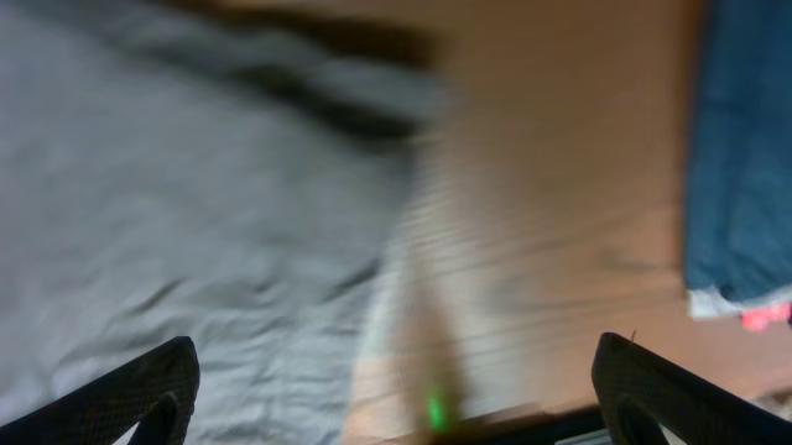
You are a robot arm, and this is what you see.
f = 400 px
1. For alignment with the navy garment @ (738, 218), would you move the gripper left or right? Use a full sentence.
In the photo, the navy garment @ (738, 218) is found to the right of the gripper.
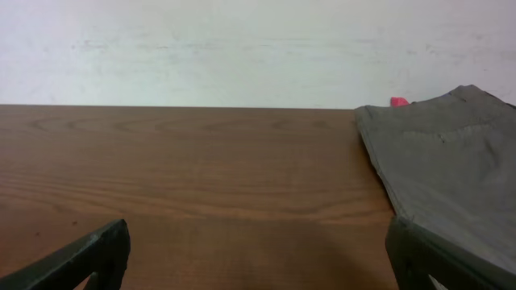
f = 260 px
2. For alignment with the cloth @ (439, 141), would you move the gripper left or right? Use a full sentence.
In the photo, the cloth @ (439, 141) is found to the right of the gripper.
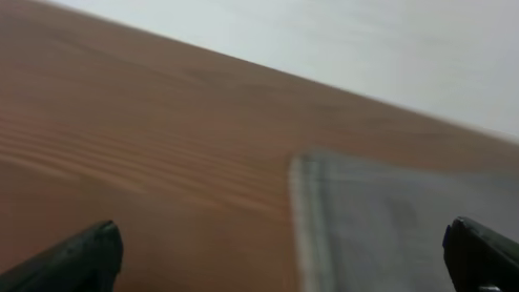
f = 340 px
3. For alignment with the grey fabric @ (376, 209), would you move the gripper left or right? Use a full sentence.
In the photo, the grey fabric @ (376, 209) is found to the right of the gripper.
